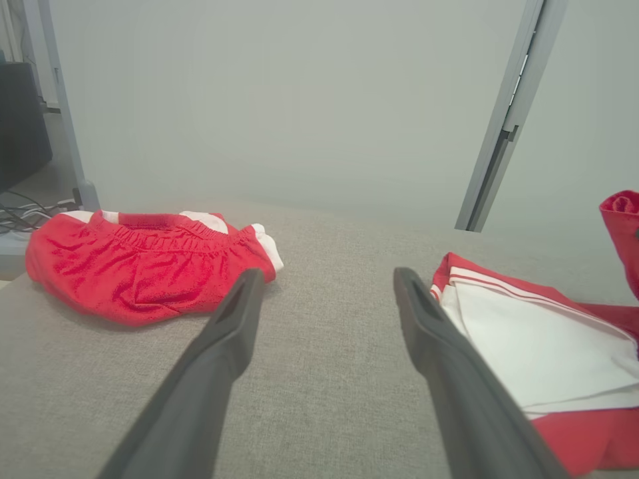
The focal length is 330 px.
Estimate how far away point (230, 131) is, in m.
0.736
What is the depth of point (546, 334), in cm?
25.7
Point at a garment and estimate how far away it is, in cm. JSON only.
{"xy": [140, 268], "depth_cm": 26.3}
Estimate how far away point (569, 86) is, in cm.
63.0
